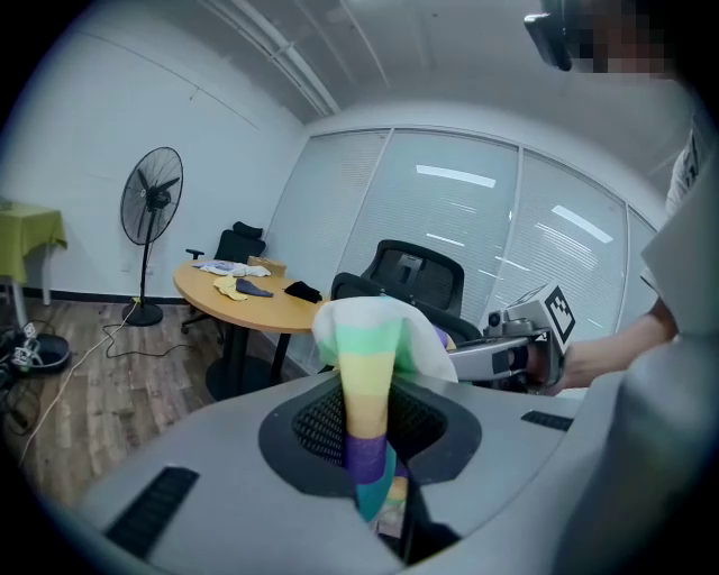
The spot at pixel (246,373) or the spot at pixel (357,143), which one's closer? Answer in a sentence.
The spot at pixel (246,373) is nearer the lens.
At what distance from the camera does the round wooden table at pixel (242,302) appear? Answer in a sentence.
I'd say 59 cm.
Can you tell how much farther the camera is from the spot at pixel (464,285) than from the striped cloth at pixel (370,417)? Answer in a sentence.
It's 88 cm farther away.
Tell me by how much the spot at pixel (293,143) is farther from the camera than the spot at pixel (260,319). Answer in a sentence.
I'd say 116 cm.
Work out how far the round wooden table at pixel (242,302) is from the striped cloth at pixel (370,417). Tell me briefly.
Close to 71 cm.
What distance separates the spot at pixel (308,341) from the camera? Tell me briefly.
Close to 139 cm.
What depth does the camera see the spot at pixel (246,192) at? Answer in a sentence.
The camera is 154 cm from the spot at pixel (246,192).
Say how far the spot at pixel (357,143) is from the spot at pixel (260,319). Tell me briefly.
Roughly 177 cm.
